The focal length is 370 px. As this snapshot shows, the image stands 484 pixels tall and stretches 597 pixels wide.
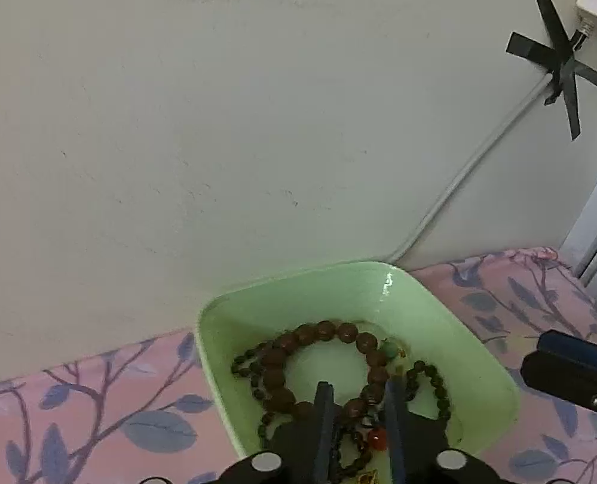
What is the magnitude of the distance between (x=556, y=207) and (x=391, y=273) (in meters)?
0.29

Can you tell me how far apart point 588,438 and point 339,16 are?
366mm

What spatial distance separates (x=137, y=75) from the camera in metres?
0.15

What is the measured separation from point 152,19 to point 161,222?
115 millimetres

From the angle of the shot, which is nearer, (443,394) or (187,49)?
(187,49)

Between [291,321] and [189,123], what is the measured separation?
0.17 metres

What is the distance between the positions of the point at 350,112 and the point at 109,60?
14.1 centimetres

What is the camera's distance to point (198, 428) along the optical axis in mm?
215

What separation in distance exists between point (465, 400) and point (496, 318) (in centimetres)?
14.0

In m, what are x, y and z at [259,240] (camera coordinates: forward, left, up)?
(0.246, 0.026, 0.001)

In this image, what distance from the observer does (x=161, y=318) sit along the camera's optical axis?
0.25 m

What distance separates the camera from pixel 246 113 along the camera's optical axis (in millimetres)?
190

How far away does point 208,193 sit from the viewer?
0.687ft

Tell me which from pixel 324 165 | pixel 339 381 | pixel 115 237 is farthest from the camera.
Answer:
pixel 339 381

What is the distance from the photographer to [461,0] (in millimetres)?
185

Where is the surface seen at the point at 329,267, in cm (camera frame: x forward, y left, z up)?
(28.8, -2.4, -2.0)

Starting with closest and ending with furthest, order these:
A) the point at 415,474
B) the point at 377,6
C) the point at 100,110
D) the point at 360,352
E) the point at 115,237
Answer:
the point at 415,474, the point at 100,110, the point at 377,6, the point at 115,237, the point at 360,352

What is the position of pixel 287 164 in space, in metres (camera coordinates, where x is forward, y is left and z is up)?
(0.220, 0.007, 0.047)

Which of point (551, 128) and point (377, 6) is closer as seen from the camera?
point (377, 6)

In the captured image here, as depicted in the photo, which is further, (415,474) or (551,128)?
(551,128)

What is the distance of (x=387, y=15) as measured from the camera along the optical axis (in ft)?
0.59

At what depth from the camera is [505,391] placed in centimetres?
19.5

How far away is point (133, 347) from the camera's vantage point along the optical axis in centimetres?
25.0
